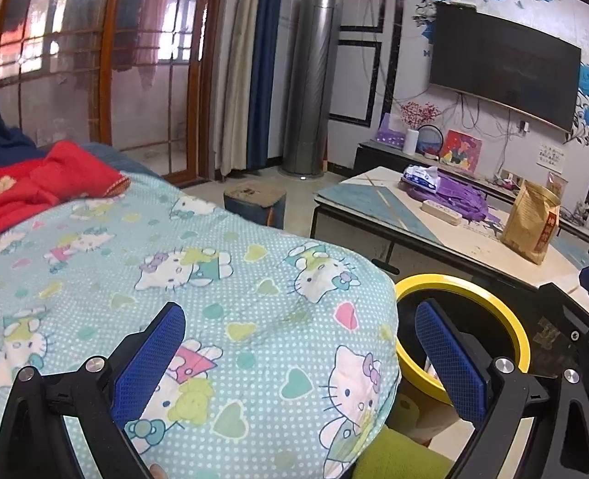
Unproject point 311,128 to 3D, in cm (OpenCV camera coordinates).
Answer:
(15.0, -95.1, 231.0)

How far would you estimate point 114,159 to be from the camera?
0.983 m

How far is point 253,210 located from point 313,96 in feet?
4.484

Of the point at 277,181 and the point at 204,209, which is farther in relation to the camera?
the point at 277,181

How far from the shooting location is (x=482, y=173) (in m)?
1.825

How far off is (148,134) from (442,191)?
1910 mm

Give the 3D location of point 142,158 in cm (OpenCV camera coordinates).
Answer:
(-112.3, -58.8, 181.1)

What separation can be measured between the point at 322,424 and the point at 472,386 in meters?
0.164

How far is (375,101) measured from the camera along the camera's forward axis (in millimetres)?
2195

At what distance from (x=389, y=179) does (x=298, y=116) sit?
4.355 ft

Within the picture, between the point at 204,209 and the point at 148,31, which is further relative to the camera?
the point at 148,31

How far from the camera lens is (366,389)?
0.232 meters

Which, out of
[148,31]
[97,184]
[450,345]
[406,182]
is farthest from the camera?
[148,31]

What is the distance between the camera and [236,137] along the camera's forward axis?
6.722 ft

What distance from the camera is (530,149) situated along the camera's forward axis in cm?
150.2

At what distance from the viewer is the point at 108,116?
1.390m

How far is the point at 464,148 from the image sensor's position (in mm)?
1838
